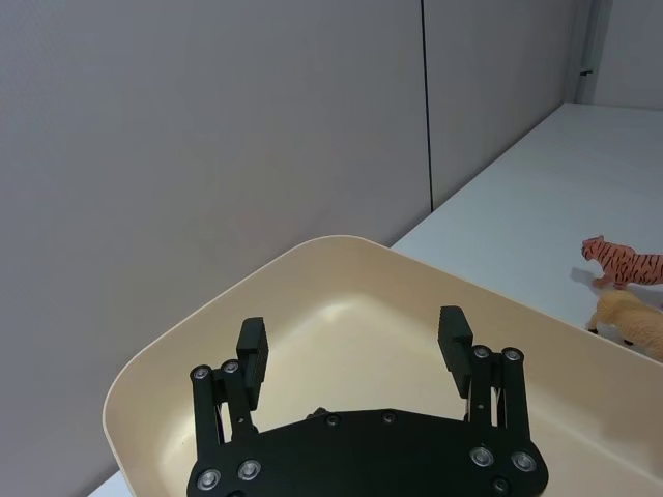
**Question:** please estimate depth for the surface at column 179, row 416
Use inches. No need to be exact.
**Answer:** 12

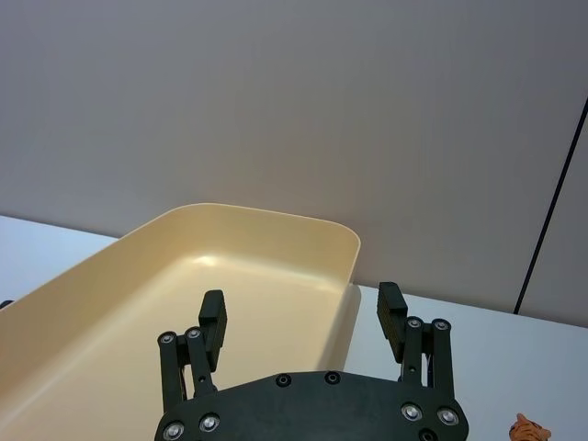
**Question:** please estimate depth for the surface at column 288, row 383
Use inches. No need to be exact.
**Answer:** 5

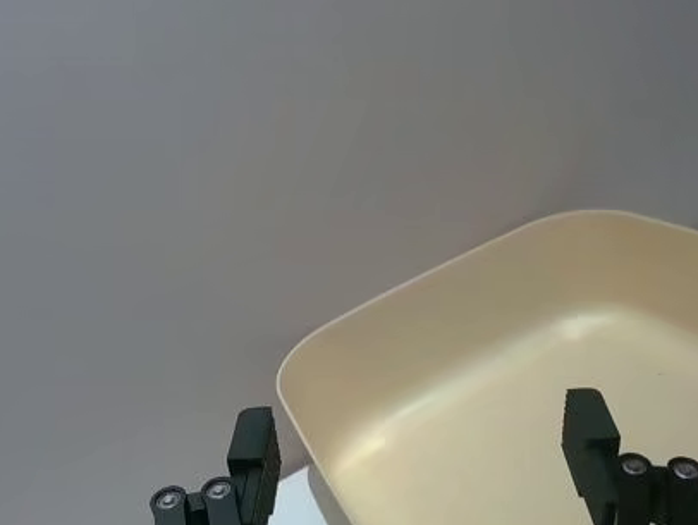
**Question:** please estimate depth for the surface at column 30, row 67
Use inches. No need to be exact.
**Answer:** 12

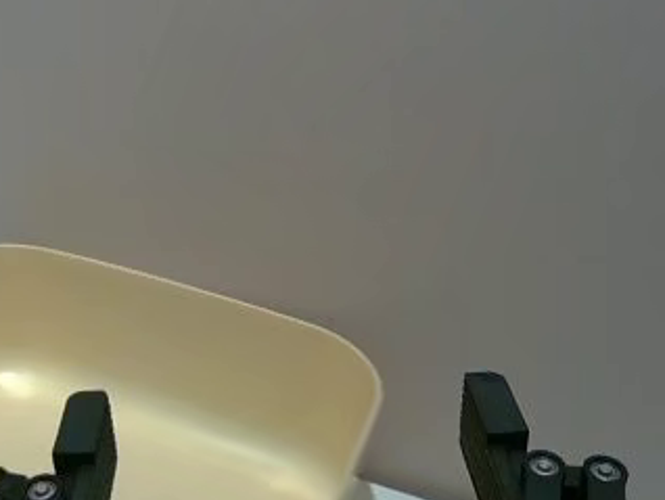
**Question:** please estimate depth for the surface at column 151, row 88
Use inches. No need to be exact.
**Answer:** 15

